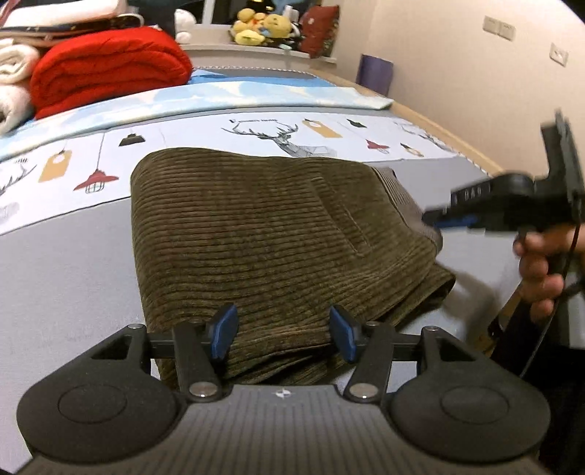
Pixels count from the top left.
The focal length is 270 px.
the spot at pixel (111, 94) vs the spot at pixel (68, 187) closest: The spot at pixel (68, 187).
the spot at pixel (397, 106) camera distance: 38 inches.
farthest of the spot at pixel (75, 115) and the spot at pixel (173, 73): The spot at pixel (173, 73).
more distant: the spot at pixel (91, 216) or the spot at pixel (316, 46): The spot at pixel (316, 46).
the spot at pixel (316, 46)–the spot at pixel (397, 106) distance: 28 inches.
